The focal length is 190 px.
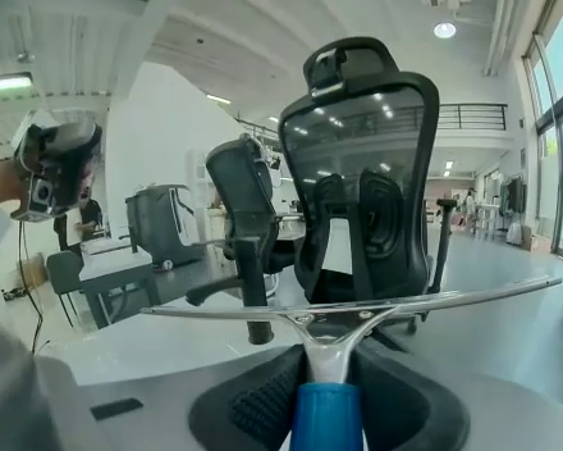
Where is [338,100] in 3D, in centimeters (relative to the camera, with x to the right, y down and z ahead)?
(13.9, -35.1, 48.0)

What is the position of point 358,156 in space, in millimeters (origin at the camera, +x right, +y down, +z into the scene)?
(213, -203, 514)

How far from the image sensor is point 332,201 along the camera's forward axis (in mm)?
543

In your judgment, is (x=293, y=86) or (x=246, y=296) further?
(x=293, y=86)

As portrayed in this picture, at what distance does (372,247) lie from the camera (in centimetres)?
53.2

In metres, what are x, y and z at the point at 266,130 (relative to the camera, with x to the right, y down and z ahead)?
(-0.588, -3.222, 6.453)

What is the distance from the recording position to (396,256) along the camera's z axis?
490 millimetres

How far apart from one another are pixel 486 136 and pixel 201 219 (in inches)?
265.94

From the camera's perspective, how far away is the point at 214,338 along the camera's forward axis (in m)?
0.33

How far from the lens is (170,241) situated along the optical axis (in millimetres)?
2466

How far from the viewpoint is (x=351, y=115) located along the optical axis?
0.48 m

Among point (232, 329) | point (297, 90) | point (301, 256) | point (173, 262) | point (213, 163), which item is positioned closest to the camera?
point (232, 329)

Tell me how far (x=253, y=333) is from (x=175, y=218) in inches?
102.18

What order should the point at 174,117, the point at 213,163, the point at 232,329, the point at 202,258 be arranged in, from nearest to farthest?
1. the point at 232,329
2. the point at 213,163
3. the point at 202,258
4. the point at 174,117

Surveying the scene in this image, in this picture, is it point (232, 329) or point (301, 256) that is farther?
point (301, 256)

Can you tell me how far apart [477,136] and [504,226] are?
240.0 centimetres

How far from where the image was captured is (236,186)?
1.00 m

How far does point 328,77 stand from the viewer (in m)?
0.44

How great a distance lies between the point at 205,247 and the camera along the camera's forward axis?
3001mm

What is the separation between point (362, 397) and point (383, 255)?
51.8 cm

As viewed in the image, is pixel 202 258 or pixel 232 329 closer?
pixel 232 329

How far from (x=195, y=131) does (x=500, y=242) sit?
6872 mm

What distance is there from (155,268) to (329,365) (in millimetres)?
2789
